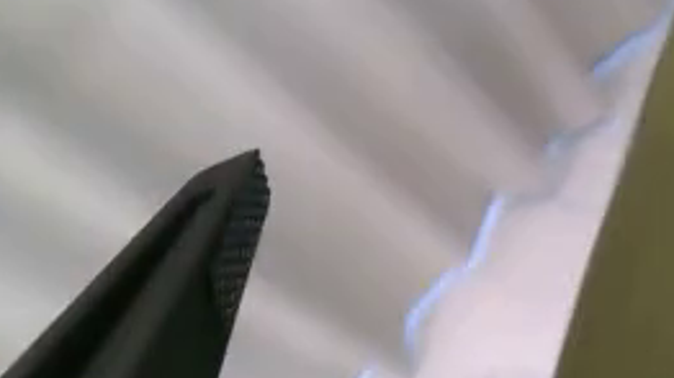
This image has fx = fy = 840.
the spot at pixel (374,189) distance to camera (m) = 1.34
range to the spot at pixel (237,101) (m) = 1.19
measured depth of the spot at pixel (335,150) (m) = 1.28
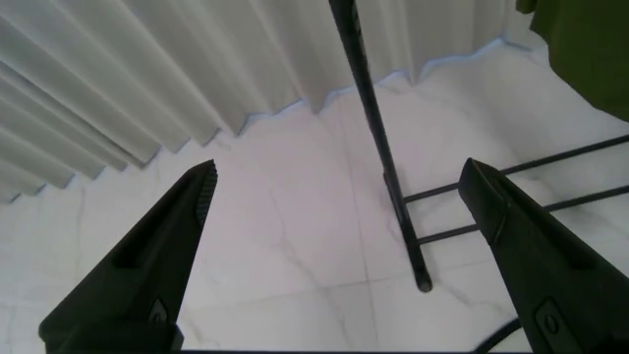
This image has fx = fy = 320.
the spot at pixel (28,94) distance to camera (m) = 1.15
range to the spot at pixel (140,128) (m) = 1.36
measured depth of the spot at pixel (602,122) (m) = 0.93
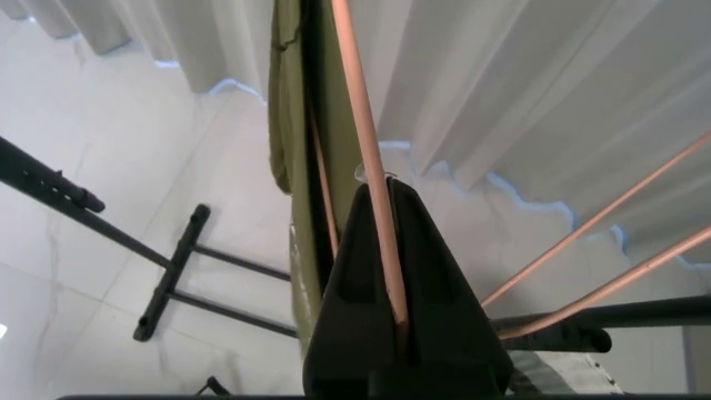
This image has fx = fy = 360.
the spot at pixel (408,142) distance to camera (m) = 1.24
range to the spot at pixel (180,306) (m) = 1.01
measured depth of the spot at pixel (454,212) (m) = 1.21
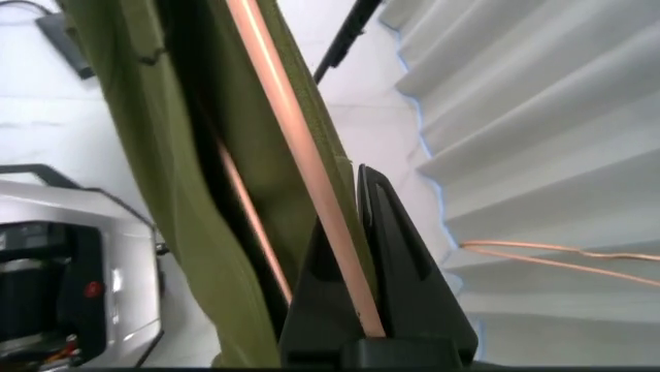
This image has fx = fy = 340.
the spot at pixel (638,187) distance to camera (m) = 0.80
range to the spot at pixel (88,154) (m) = 0.98
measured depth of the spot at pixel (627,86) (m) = 0.80
